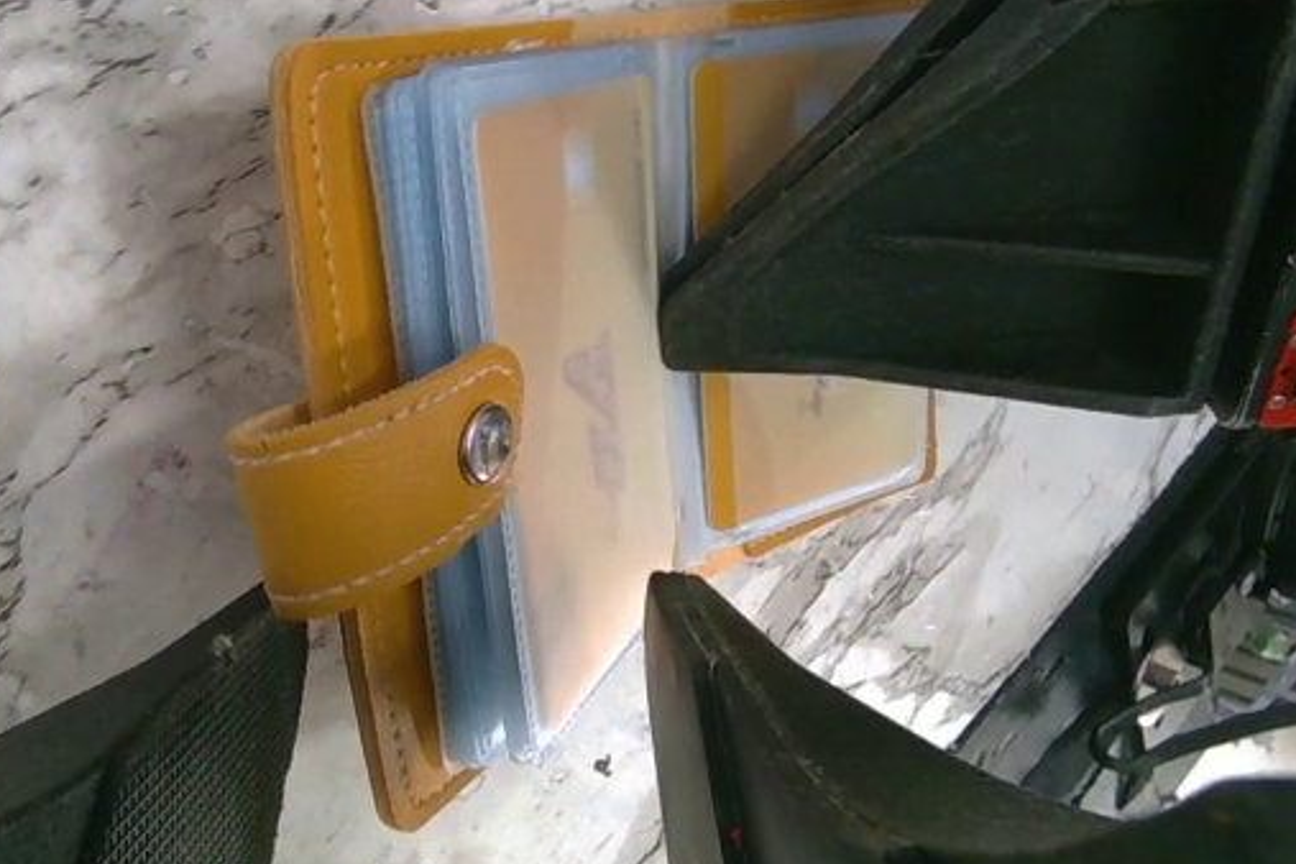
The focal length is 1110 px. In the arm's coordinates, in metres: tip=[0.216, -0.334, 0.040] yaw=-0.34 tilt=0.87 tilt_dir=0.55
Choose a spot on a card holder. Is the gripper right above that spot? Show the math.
Card holder: at (402, 527)
Spot straight below the gripper: (475, 596)
Offset right in the picture: about -0.019 m
Offset up in the picture: about 0.017 m
Picture right, in the arm's axes = (cos(yaw), sin(yaw)) = (cos(-0.34), sin(-0.34)) = (0.943, -0.333)
Picture up, in the arm's axes = (-sin(yaw), cos(yaw)) = (0.333, 0.943)
Move = offset right * picture right + offset up * picture up = -0.019 * (0.943, -0.333) + 0.017 * (0.333, 0.943) = (-0.012, 0.022) m
Target = tip + move = (0.216, -0.334) + (-0.012, 0.022) = (0.204, -0.312) m
Length of the move = sqrt((-0.012)^2 + 0.022^2) = 0.025 m
Lined up (within 0.02 m)? 0.025 >= 0.02, so no
